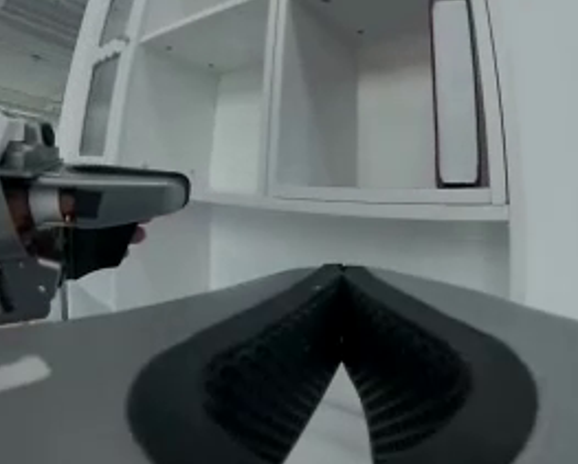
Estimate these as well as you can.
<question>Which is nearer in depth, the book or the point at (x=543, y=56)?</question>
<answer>The book.</answer>
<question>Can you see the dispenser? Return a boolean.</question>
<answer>False</answer>
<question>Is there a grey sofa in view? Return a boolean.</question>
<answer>False</answer>
